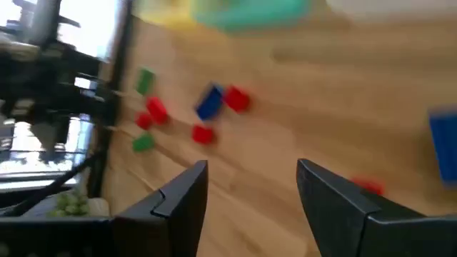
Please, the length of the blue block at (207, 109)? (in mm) 67 mm.
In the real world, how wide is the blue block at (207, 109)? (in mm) 35 mm.
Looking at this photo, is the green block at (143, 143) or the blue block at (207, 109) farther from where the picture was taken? The green block.
